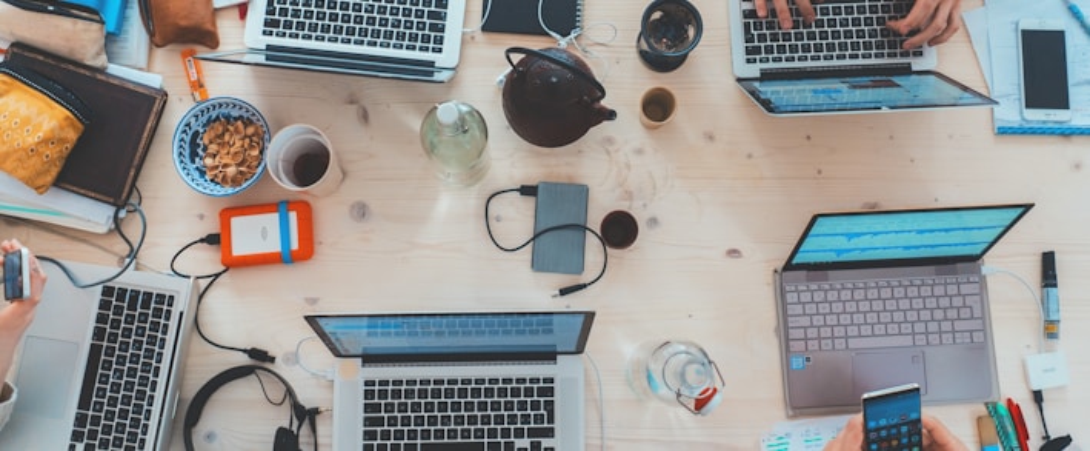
I'd like the distance from the camera to the black teapot at [552, 97].
1.12 m

How far are the laptop keyboard at [884, 313] and the black teapot at [552, 97] from each other?
0.55 m

What's the length of the vector from the patterned ceramic bowl at [219, 153] to the point at [197, 54]?
0.16 m

